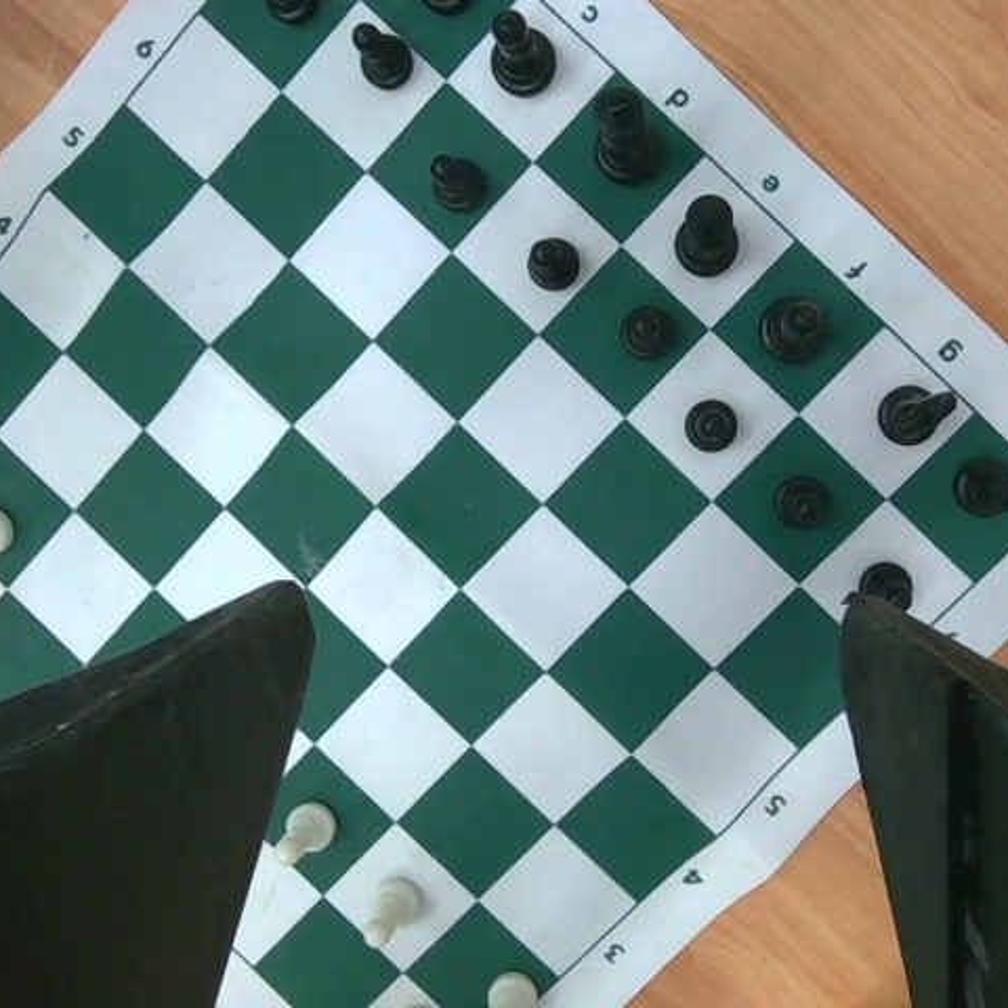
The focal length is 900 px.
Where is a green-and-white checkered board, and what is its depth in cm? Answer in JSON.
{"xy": [246, 368], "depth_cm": 28.7}
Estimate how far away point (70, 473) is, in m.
0.296
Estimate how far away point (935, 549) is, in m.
0.272
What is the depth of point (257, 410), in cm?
28.8
